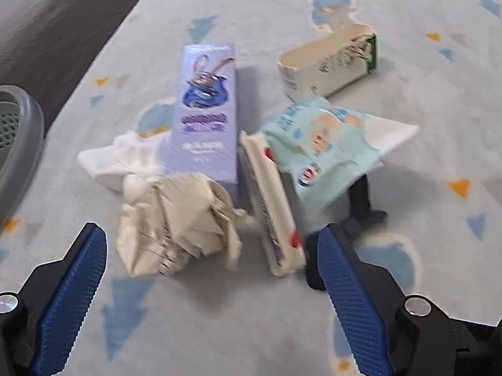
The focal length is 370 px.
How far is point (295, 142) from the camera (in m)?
0.215
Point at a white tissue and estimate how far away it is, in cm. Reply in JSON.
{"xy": [120, 159], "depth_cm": 26.0}
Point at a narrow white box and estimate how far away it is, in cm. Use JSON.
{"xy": [271, 209], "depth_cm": 20.4}
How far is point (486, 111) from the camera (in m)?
0.230
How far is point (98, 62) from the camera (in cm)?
40.9
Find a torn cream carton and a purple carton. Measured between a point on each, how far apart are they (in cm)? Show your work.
Torn cream carton: pixel (329, 64), depth ~ 26.4 cm
Purple carton: pixel (204, 115), depth ~ 25.3 cm
Offset in the image plane ~ 10.2 cm
Depth offset = 26.4 - 25.3 = 1.1 cm
Distance = sqrt(offset in the image plane**2 + depth offset**2) = sqrt(10.2**2 + 1.1**2) = 10.3 cm
